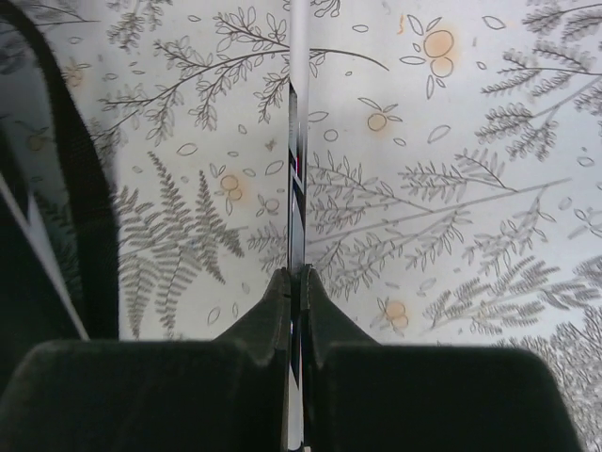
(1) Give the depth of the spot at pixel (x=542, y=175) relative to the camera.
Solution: 0.174 m
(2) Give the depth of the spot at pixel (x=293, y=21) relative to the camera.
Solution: 0.165 m
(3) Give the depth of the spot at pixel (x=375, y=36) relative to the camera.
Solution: 0.165 m
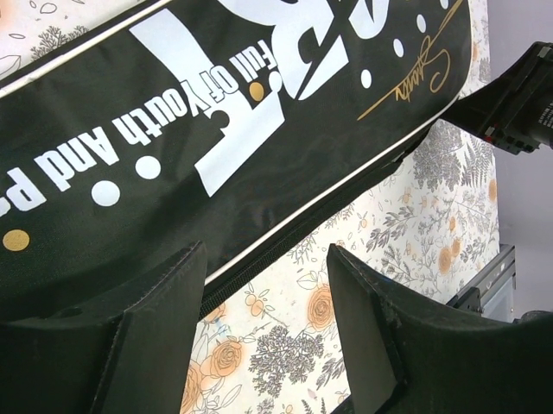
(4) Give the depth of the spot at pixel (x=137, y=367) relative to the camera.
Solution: 0.074 m
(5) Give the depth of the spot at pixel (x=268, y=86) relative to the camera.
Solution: 0.225 m
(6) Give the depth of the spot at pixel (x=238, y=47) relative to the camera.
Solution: 0.212 m
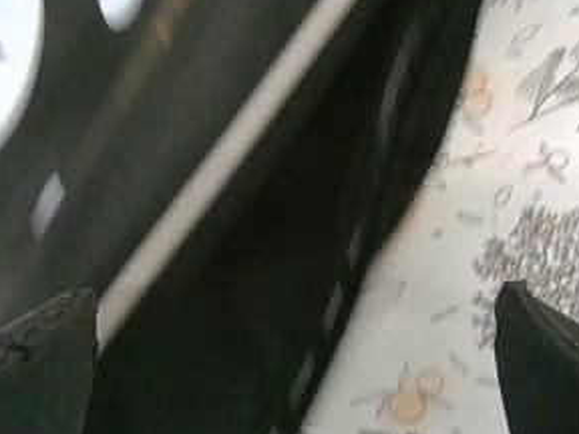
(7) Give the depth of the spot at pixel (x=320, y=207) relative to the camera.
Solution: 0.250 m
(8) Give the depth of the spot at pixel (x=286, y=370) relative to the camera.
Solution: 0.265 m
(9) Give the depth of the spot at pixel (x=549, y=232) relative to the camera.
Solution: 0.245 m
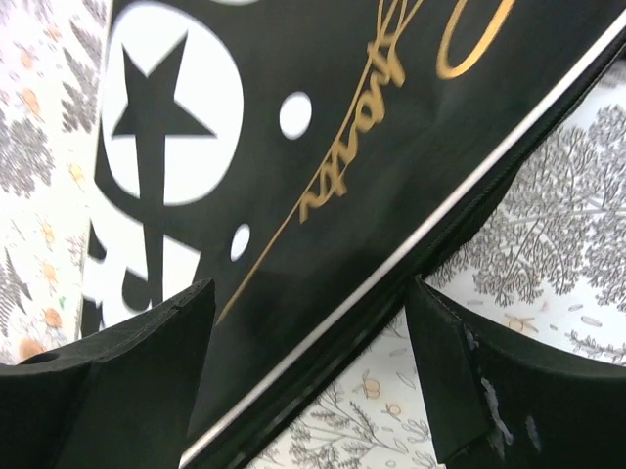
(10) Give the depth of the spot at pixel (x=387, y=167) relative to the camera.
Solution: 0.169 m
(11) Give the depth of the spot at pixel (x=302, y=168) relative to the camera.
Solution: 0.184 m
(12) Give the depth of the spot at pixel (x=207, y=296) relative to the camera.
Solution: 0.138 m
